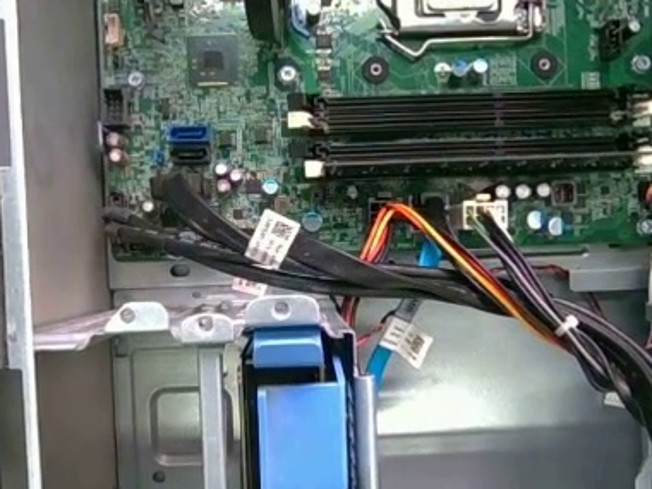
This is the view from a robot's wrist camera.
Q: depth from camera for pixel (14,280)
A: 14.6 centimeters
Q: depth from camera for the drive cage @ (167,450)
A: 30.8 centimeters
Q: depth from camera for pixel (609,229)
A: 30.8 centimeters
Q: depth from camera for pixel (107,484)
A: 28.0 centimeters
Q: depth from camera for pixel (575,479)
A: 32.0 centimeters
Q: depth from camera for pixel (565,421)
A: 32.1 centimeters
